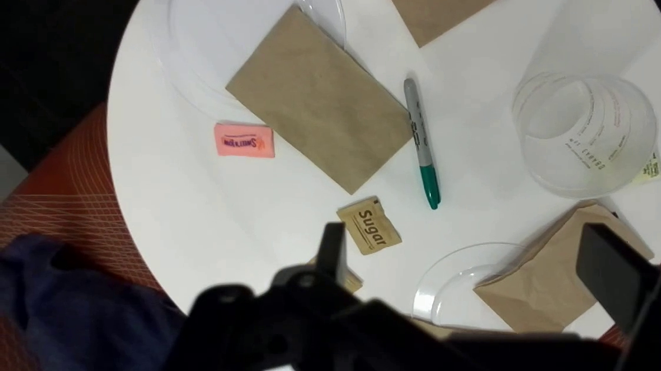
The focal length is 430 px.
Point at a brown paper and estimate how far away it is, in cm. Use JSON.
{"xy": [299, 84], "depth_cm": 40.5}
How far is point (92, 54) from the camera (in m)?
1.122
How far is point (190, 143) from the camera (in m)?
0.444
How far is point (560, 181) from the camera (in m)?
0.350
